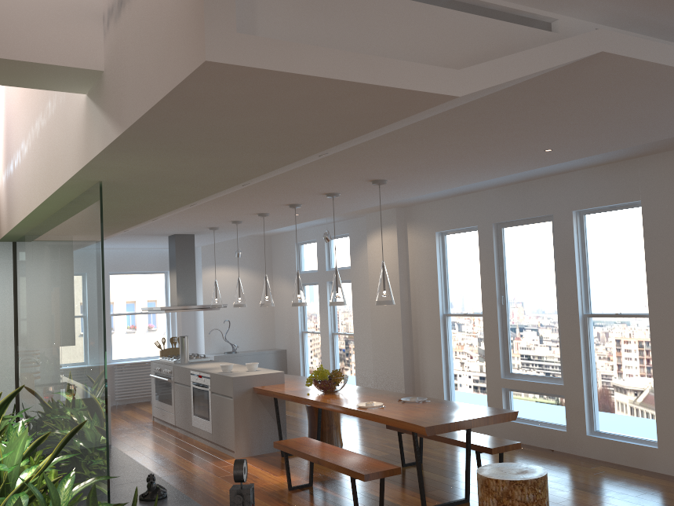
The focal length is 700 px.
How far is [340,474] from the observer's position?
6.31 metres

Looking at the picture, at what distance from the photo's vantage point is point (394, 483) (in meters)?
5.95

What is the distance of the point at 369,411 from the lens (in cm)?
549

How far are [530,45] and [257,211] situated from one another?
4.83 m

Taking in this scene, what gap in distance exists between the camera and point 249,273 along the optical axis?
12055 millimetres

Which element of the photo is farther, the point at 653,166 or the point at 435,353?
the point at 435,353

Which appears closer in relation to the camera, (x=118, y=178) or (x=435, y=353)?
(x=118, y=178)

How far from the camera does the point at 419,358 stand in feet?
28.6

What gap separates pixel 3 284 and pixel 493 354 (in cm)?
503

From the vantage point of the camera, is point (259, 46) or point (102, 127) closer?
point (259, 46)

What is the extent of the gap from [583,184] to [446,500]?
3.19m

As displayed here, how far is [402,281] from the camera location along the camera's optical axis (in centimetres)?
889

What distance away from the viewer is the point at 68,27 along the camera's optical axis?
2.74 m

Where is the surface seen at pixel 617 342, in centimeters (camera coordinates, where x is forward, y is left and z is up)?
(636, -256, -82)

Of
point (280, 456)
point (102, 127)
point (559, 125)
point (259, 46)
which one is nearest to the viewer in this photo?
point (259, 46)

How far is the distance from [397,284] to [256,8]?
700 centimetres

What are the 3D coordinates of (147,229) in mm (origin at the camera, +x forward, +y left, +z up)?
(8444, 2306, 290)

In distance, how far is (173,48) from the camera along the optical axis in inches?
80.9

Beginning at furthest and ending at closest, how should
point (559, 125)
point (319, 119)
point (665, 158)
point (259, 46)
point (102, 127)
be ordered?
point (665, 158) → point (559, 125) → point (102, 127) → point (319, 119) → point (259, 46)

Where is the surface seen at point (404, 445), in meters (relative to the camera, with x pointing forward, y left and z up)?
(7.42, -0.72, -2.05)

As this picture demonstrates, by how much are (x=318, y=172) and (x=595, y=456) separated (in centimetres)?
383

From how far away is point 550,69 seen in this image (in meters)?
2.70

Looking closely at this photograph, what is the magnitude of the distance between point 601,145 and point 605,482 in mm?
2868
